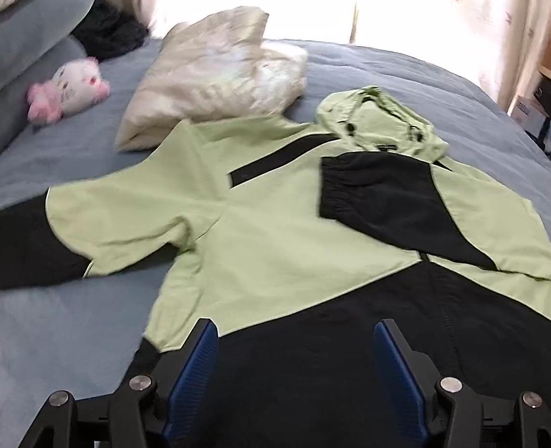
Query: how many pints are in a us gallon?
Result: there are 8 pints in a us gallon.
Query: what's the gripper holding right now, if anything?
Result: nothing, it looks empty
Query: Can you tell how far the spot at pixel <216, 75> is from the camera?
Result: approximately 41.0 centimetres
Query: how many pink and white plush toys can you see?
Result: there is one pink and white plush toy.
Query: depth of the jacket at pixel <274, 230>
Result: approximately 33.5 centimetres
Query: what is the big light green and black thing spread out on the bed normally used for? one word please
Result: wearing
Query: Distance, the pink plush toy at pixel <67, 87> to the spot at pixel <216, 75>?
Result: approximately 45.9 centimetres
